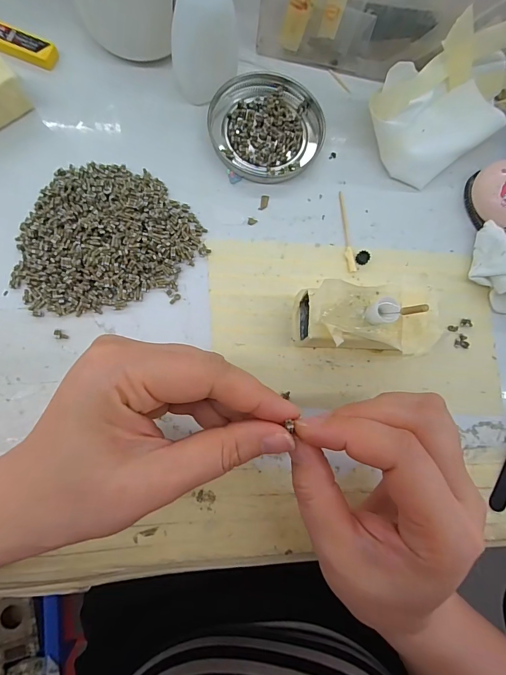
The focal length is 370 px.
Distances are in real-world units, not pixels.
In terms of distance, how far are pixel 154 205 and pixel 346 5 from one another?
0.175 m

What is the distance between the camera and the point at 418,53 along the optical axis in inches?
9.86

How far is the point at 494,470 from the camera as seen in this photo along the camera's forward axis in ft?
0.777

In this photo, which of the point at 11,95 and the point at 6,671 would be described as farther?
the point at 6,671

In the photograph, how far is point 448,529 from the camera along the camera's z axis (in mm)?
135

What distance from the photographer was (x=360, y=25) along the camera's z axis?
24.2 centimetres

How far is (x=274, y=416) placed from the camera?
153 mm

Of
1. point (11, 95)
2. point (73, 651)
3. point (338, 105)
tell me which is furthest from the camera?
point (73, 651)

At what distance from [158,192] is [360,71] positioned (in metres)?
0.183

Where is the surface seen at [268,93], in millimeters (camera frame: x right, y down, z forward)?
(11, -175, 261)

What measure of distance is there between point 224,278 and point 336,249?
80 millimetres

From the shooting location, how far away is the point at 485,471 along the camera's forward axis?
23.6 centimetres

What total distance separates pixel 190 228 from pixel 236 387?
135 mm

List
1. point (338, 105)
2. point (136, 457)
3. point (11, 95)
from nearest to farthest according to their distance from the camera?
1. point (136, 457)
2. point (11, 95)
3. point (338, 105)

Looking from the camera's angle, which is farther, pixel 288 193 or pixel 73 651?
pixel 73 651

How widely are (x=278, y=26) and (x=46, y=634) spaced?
1.957 feet

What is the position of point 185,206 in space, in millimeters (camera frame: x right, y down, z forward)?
(-45, -87, 243)

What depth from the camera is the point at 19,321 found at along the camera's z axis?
22.1cm

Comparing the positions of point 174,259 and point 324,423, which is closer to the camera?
point 324,423

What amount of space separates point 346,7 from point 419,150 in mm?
100

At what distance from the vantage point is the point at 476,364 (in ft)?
0.815

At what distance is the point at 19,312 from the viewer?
22.2cm

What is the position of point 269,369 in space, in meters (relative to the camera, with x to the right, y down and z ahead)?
(0.010, 0.020, 0.233)
